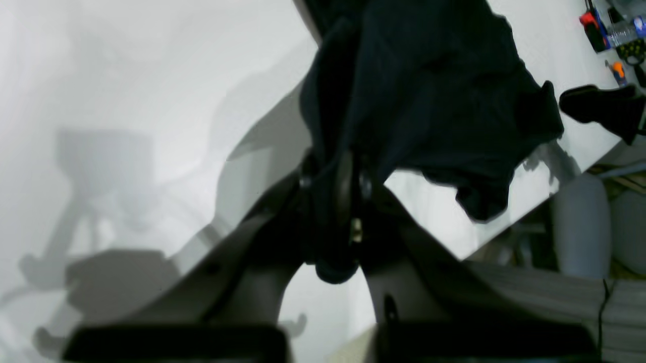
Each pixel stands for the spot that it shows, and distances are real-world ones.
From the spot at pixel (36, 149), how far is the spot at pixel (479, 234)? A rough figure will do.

~396 mm

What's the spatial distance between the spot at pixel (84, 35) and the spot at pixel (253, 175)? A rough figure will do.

~133 mm

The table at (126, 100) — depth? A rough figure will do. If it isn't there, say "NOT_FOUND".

~172 mm

